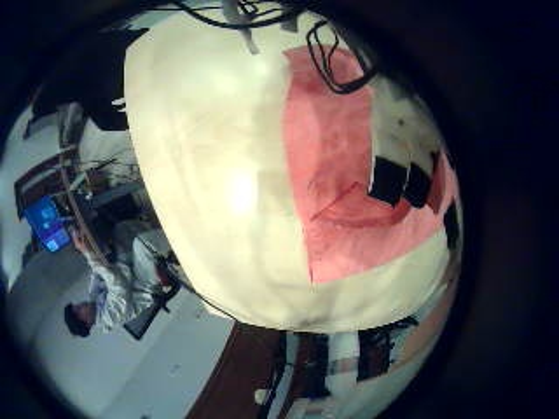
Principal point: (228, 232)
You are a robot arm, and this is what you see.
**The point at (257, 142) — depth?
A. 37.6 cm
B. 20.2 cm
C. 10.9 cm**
C

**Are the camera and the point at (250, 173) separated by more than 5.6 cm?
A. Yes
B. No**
A

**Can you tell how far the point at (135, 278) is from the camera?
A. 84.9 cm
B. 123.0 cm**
A

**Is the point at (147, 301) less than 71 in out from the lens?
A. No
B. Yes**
B

